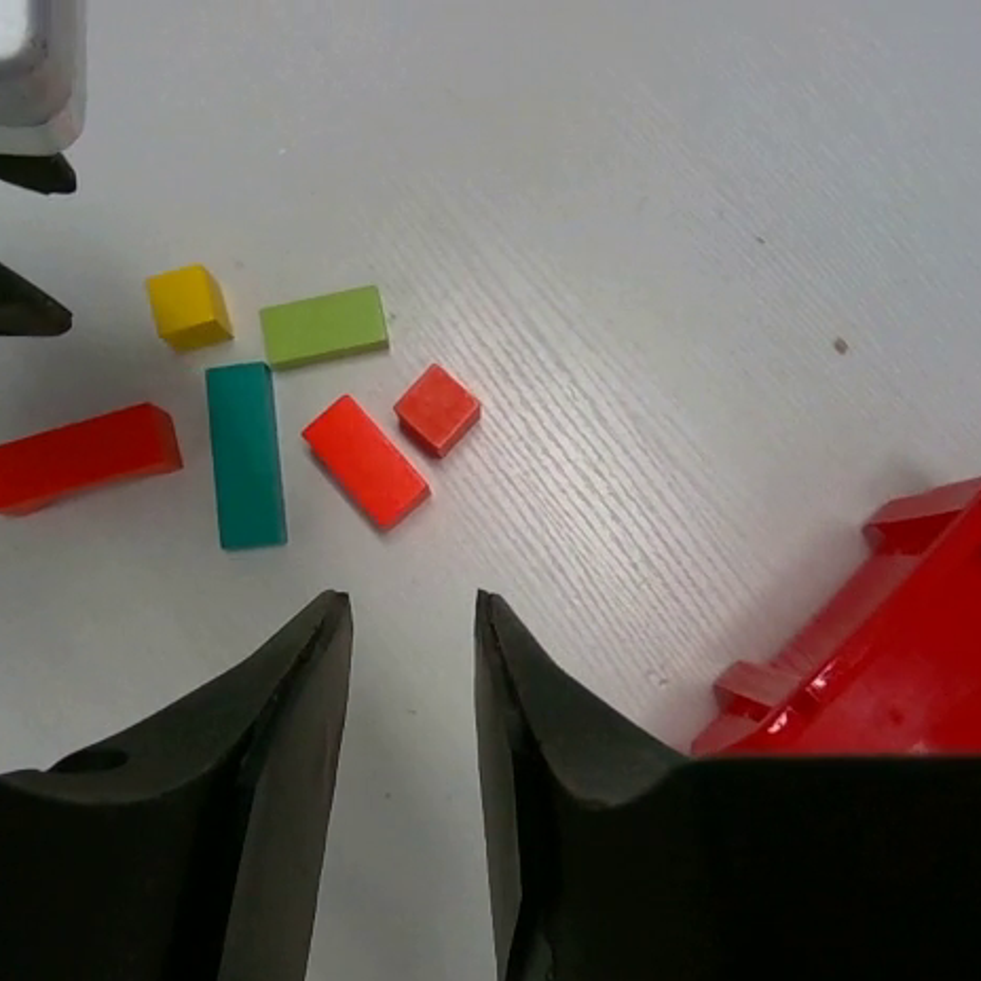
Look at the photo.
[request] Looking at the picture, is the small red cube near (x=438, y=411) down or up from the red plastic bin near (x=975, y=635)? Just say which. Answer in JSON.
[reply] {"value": "up"}
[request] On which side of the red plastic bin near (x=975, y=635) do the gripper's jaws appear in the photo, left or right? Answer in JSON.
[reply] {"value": "left"}
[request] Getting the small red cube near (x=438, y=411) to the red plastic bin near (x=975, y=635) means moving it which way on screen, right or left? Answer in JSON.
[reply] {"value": "right"}
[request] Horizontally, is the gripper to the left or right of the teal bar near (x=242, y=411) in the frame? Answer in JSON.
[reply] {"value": "right"}
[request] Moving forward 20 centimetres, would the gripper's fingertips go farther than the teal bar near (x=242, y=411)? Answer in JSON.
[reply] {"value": true}
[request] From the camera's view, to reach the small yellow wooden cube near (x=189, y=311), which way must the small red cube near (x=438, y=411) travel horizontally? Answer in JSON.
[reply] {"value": "left"}
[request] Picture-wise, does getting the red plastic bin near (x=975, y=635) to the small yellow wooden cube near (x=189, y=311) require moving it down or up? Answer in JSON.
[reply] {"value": "up"}
